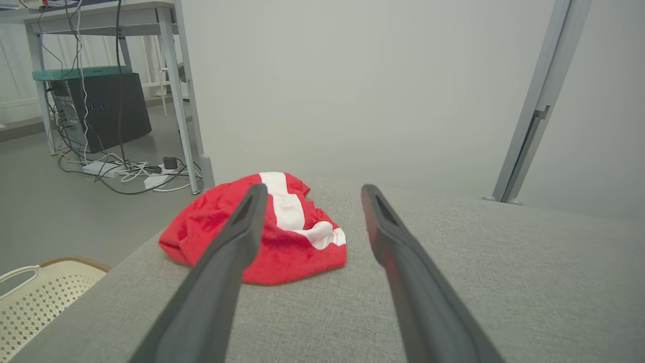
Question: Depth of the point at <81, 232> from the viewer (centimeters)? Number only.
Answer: 91.3

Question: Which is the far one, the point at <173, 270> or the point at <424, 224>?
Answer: point at <424, 224>

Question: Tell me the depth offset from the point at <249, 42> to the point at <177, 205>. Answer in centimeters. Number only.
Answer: 35.5

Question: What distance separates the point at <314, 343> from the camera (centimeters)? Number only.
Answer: 20.4

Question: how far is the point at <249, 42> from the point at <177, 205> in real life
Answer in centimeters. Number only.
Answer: 76.4

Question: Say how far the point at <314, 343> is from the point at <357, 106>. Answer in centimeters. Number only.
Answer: 62.1

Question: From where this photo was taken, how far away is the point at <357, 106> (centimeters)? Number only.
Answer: 70.9

